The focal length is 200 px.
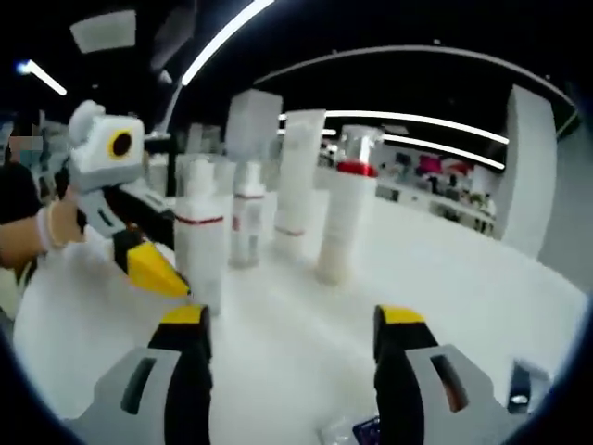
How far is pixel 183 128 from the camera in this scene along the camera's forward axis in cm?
393.7

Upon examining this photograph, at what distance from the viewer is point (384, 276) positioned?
0.252m

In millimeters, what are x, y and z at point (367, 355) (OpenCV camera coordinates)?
(60, 111, 127)

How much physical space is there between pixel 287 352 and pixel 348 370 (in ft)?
0.164

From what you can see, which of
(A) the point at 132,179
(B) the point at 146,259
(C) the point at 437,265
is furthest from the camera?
(C) the point at 437,265

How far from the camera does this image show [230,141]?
396.0 cm

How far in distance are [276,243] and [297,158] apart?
0.120 metres

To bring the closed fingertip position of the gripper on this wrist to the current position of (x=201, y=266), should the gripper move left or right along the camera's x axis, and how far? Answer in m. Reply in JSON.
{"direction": "left", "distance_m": 0.076}

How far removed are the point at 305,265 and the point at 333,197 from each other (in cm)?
10.8

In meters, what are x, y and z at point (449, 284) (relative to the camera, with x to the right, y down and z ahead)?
(0.254, 0.102, 0.235)

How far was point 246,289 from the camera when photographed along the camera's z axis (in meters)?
0.195

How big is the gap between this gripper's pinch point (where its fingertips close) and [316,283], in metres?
0.099

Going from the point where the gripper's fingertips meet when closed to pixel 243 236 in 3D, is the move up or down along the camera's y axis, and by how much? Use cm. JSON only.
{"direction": "up", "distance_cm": 3.9}

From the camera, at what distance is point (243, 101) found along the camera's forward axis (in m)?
3.576

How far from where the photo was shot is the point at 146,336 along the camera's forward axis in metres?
0.104

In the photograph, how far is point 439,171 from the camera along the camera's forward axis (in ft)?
11.585

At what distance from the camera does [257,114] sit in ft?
12.216

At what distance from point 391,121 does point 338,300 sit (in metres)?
5.198

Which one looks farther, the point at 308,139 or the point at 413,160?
the point at 413,160

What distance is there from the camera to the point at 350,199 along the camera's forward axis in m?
0.180

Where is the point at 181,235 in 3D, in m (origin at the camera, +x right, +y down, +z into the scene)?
(-0.077, 0.010, 0.118)

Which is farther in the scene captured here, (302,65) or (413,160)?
(413,160)

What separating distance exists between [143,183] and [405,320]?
251mm

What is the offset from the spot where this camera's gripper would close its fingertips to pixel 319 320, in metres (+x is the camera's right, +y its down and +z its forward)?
(0.012, 0.037, 0.039)

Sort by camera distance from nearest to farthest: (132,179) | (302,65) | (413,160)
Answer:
(132,179)
(302,65)
(413,160)

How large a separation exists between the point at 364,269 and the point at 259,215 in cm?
16.9
